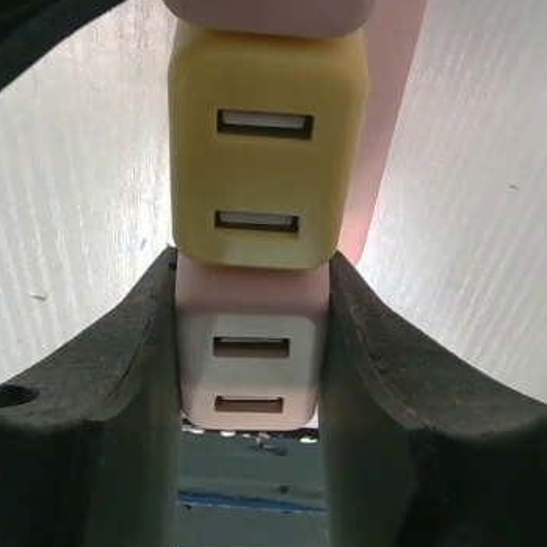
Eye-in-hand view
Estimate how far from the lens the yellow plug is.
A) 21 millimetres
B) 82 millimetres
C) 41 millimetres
B
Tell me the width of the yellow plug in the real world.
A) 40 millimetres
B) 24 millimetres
B
